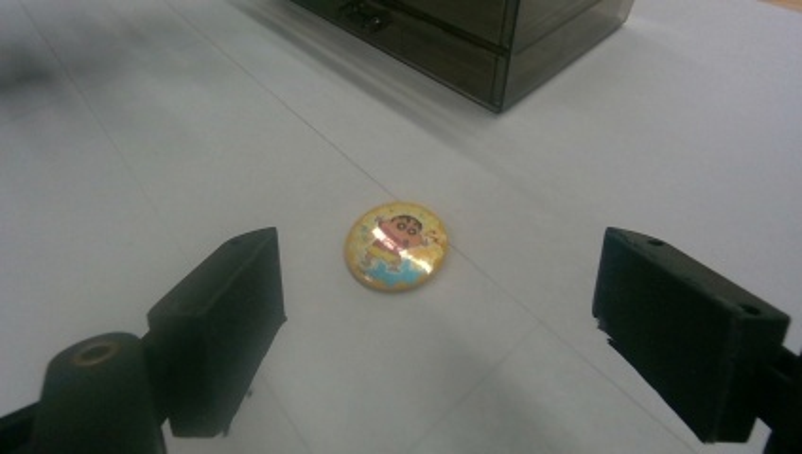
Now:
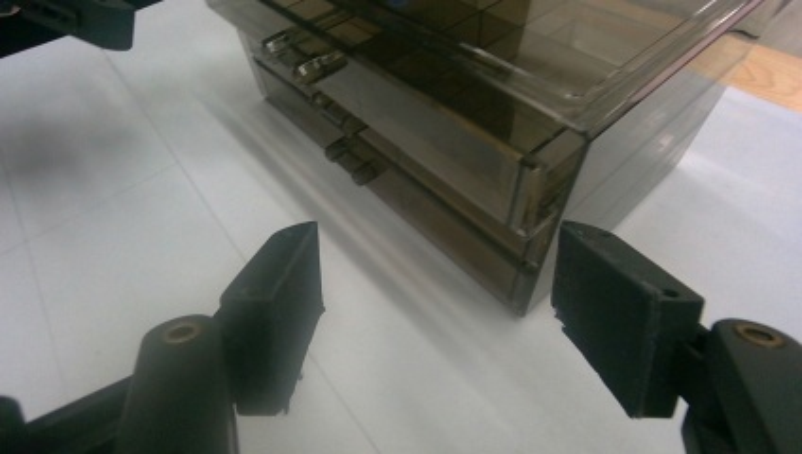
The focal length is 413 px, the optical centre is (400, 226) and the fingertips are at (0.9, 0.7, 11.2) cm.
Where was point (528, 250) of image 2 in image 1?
[503, 35]
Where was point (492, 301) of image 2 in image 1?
[476, 109]
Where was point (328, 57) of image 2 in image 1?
out of view
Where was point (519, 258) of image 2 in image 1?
[496, 44]
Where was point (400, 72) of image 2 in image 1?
out of view
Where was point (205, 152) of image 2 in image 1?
[231, 29]
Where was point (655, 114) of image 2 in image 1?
out of view
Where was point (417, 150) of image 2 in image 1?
out of view
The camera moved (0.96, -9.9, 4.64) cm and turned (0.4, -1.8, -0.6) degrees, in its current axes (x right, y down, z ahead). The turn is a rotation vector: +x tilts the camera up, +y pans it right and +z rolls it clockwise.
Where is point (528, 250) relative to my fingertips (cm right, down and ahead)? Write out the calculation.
In image 1: (503, 35)
Lens distortion: small
With the camera's turn undone = (503, 35) rotated by (-0.4, 1.8, 0.6) degrees = (519, 38)
Shift in y = 38 - 250 = -212 px
Pixels from centre = 38 - 226 = -188 px
Depth = (focal length · move down - pixels from centre · move ahead) / shift = (413 · (-9.9) - (-188) · 4.64) / (-212) = (-4088.7 - (-872.32)) / (-212) = -3216.38 / (-212) = 15.2 cm
Right of the camera = (x - centre x) · depth / focal length = (528 - 400) · 15.2 / 413 = 4.7 cm
Down from the camera = (y - centre y) · depth / focal length = (250 - 226) · 15.2 / 413 = 0.9 cm
Offset = (right, down, depth) - fingertips = (4.7, 0.9, 15.2) - (0.9, 0.7, 11.2) = (3.8, 0.2, 4.0) cm
Between the fingers? no
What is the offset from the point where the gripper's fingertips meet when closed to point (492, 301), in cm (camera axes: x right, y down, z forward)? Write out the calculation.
In image 1: (476, 109)
Lens distortion: small
With the camera's turn undone = (476, 109) rotated by (-0.4, 1.8, 0.6) degrees = (491, 112)
Shift in y = 112 - 301 = -189 px
Pixels from centre = 112 - 226 = -114 px
Depth = (focal length · move down - pixels from centre · move ahead) / shift = (413 · (-9.9) - (-114) · 4.64) / (-189) = (-4088.7 - (-528.96)) / (-189) = -3559.74 / (-189) = 18.8 cm
Right of the camera = (x - centre x) · depth / focal length = (492 - 400) · 18.8 / 413 = 4.2 cm
Down from the camera = (y - centre y) · depth / focal length = (301 - 226) · 18.8 / 413 = 3.4 cm
Offset = (right, down, depth) - fingertips = (4.2, 3.4, 18.8) - (0.9, 0.7, 11.2) = (3.3, 2.7, 7.6) cm
Between the fingers? no
